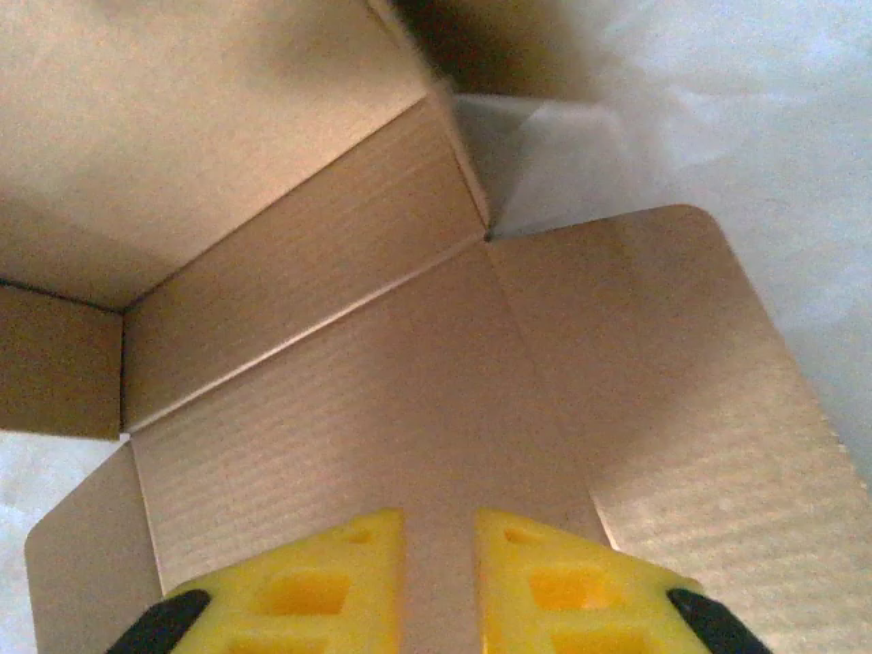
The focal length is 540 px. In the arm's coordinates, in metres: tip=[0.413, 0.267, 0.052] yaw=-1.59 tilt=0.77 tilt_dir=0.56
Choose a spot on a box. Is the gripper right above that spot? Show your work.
Box: at (341, 354)
Where the gripper would land: (516, 505)
Gap right in the picture ~ -0.052 m
Gap up in the picture ~ 0.040 m
Picture right, in the arm's axes = (cos(yaw), sin(yaw)) = (cos(-1.59), sin(-1.59)) = (-0.019, -1.000)
Picture up, in the arm's axes = (-sin(yaw), cos(yaw)) = (1.000, -0.019)
Move = gap right * picture right + gap up * picture up = -0.052 * (-0.019, -1.000) + 0.040 * (1.000, -0.019) = (0.041, 0.051) m
Goal = tip + move = (0.413, 0.267) + (0.041, 0.051) = (0.454, 0.318) m
Length of the move = sqrt(0.041**2 + 0.051**2) = 0.065 m
Lined up (within 0.02 m)? 0.065 >= 0.02, so no
